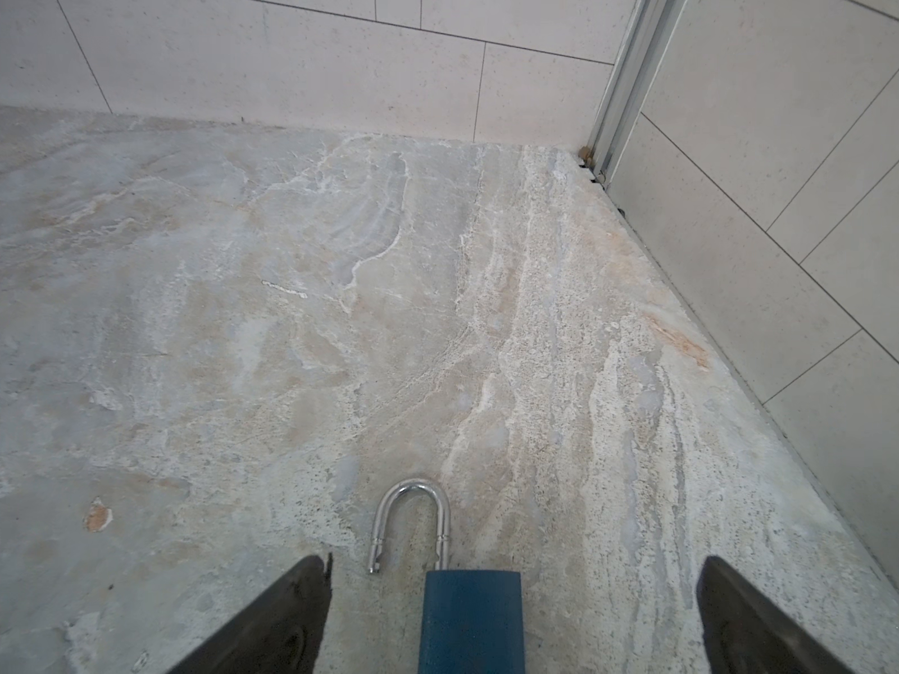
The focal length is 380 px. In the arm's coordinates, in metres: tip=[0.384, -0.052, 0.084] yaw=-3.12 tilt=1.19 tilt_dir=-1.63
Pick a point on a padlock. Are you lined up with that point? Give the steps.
Padlock: at (472, 611)
Where the gripper would land if it went straight down: (470, 623)
Offset right in the image ≈ 0.001 m
Offset up in the image ≈ 0.003 m
Image right, in the arm's axes = (cos(yaw), sin(yaw)) = (cos(-3.12), sin(-3.12)) = (-1.000, -0.022)
Image up, in the arm's axes = (-sin(yaw), cos(yaw)) = (0.022, -1.000)
Move = offset right × image right + offset up × image up = 0.001 × (-1.000, -0.022) + 0.003 × (0.022, -1.000) = (-0.001, -0.003) m
New position = tip + move = (0.384, -0.052) + (-0.001, -0.003) = (0.383, -0.055) m
Length of the move = √((-0.001)² + (-0.003)²) = 0.003 m
Lined up (within 0.02 m)? 0.003 < 0.02, so yes
